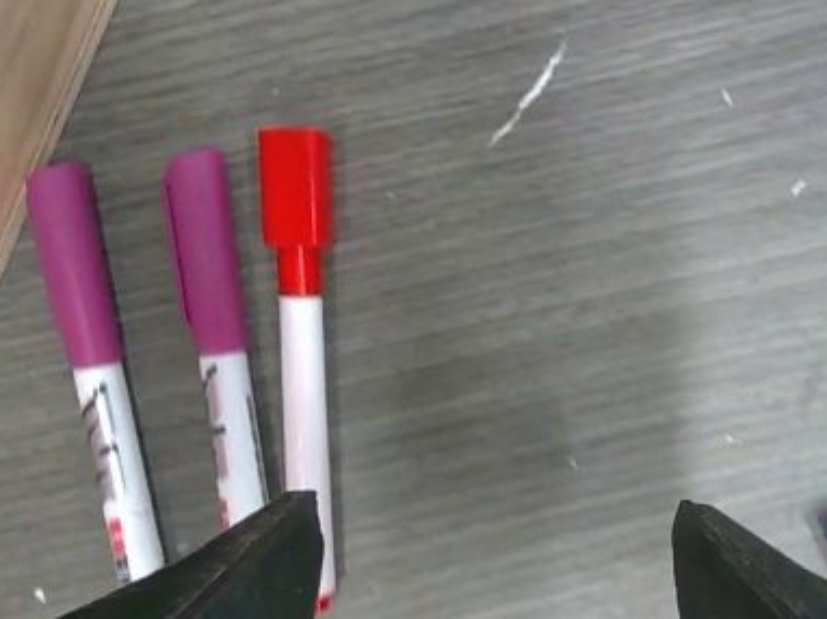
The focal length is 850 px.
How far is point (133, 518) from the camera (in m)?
0.185
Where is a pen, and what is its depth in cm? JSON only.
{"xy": [61, 202], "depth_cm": 17.3}
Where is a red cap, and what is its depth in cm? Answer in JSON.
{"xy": [297, 154], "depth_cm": 16.9}
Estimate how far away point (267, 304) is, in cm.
18.7
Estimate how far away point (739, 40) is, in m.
0.177
